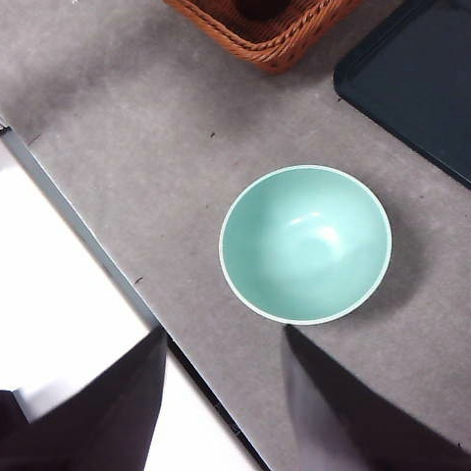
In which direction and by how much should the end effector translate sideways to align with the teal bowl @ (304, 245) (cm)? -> right: 6.9
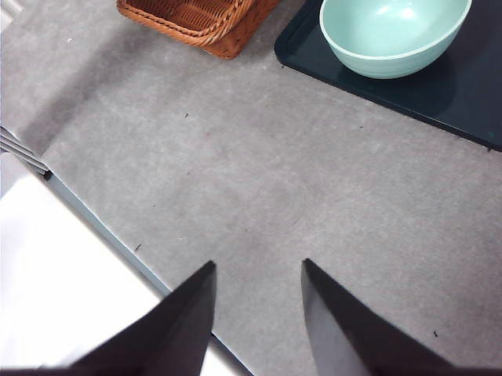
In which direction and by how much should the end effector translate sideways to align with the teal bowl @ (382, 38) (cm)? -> right: 12.5
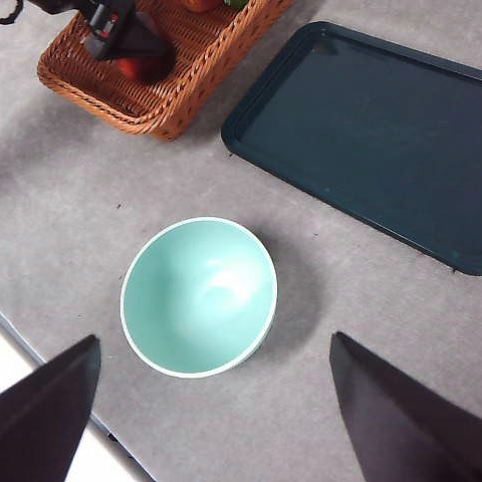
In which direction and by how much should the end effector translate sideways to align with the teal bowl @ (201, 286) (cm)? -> left: 1.2
